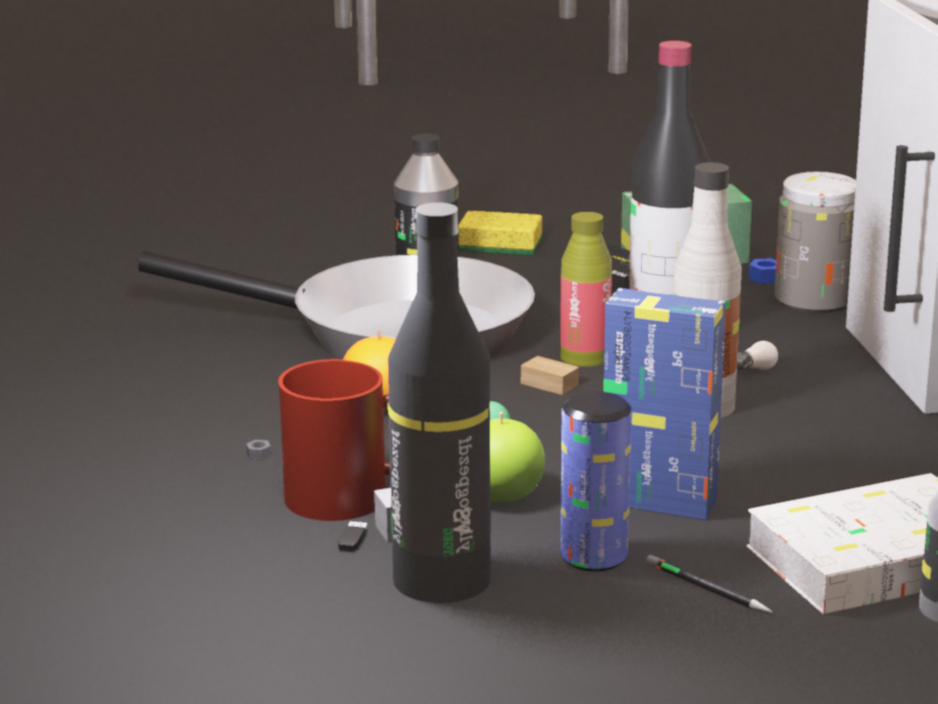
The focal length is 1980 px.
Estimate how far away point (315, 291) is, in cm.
202.8
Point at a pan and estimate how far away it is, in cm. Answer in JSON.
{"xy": [367, 296], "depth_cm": 207.7}
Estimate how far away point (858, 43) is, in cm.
315.3
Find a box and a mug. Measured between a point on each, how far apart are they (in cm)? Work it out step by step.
Box: at (668, 396), depth ≈ 159.5 cm
Mug: at (332, 438), depth ≈ 160.0 cm
Difference across the image ≈ 27.3 cm
Depth difference = 160.0 − 159.5 = 0.5 cm
Straight-line distance = √(difference across the image² + depth difference²) = √(27.3² + 0.5²) = 27.3 cm
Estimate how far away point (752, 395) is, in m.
1.860
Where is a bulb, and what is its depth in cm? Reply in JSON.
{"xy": [757, 357], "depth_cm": 190.0}
